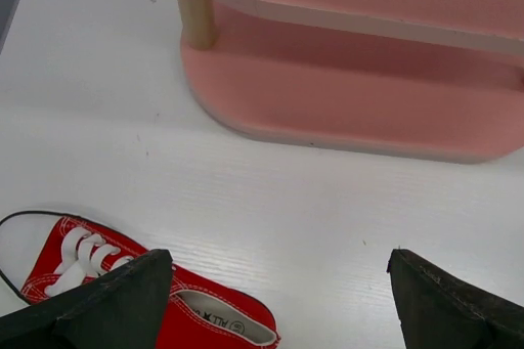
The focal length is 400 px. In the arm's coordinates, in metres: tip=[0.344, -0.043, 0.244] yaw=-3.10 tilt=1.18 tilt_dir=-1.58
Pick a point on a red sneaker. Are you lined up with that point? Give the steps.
Red sneaker: pixel (43, 252)
Going straight down, the gripper lands at: (259, 298)
Gap right in the picture ≈ -0.177 m
Gap up in the picture ≈ 0.034 m
Picture right, in the arm's axes = (cos(yaw), sin(yaw)) = (cos(-3.10), sin(-3.10)) = (-0.999, -0.042)
Picture up, in the arm's axes = (-sin(yaw), cos(yaw)) = (0.042, -0.999)
Move = gap right · picture right + gap up · picture up = -0.177 · (-0.999, -0.042) + 0.034 · (0.042, -0.999) = (0.178, -0.027) m
New position = tip + move = (0.344, -0.043) + (0.178, -0.027) = (0.522, -0.070) m
Length of the move = √(0.178² + (-0.027)²) = 0.180 m
Lined up (within 0.02 m)? 0.180 ≥ 0.02, so no
